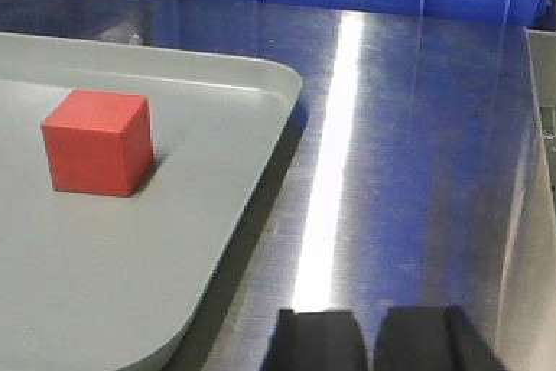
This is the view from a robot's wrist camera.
<question>The tray near (46, 292), relative to the gripper: left side or right side?
[A] left
[B] right</question>
<answer>A</answer>
<question>side-to-side offset of the red block from fingertips
[A] 5 inches to the right
[B] 5 inches to the left</question>
<answer>B</answer>
<question>How far forward, along the gripper's axis, is the tray near (46, 292) from the tips of the jaws?
[A] 38 inches
[B] 6 inches
[C] 20 inches
[D] 11 inches</question>
<answer>B</answer>
